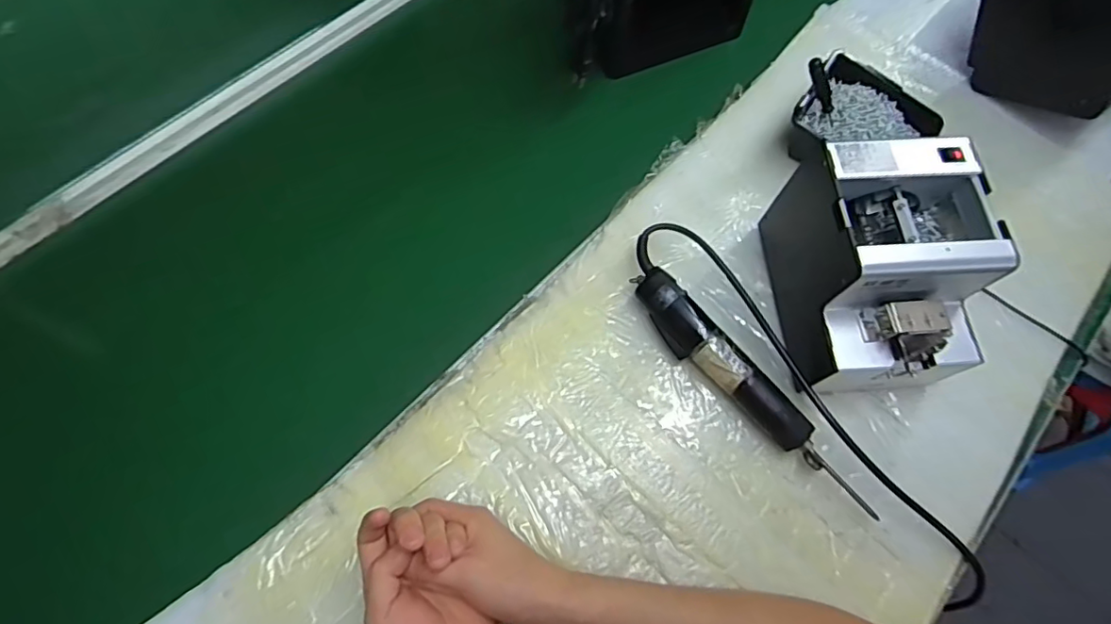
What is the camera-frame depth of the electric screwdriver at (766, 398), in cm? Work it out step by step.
Edge pixels: (642, 274), (879, 520)
Actual size across the line of sight: about 30.6 cm
Size in the image = sqrt((879 - 642)^2 + (520 - 274)^2) = 342 px
Focal length: about 560 px
Distance = focal length * actual size / size in the image = 560 * 30.6 / 342 = 50.1 cm
